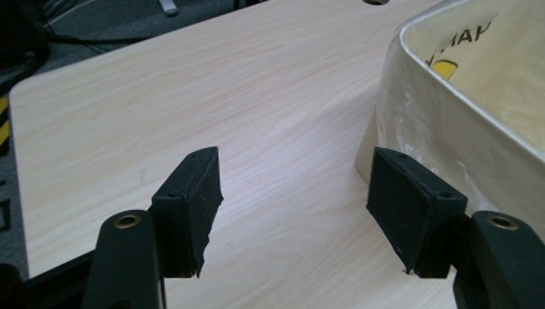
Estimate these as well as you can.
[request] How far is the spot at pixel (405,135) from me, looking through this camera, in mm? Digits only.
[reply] 178
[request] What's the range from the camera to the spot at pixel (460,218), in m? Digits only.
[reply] 0.07
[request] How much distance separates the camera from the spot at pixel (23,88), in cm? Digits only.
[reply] 35
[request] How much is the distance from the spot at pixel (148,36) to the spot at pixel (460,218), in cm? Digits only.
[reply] 167
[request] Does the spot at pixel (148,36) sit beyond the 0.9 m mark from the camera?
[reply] Yes
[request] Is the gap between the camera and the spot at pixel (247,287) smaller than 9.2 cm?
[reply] No
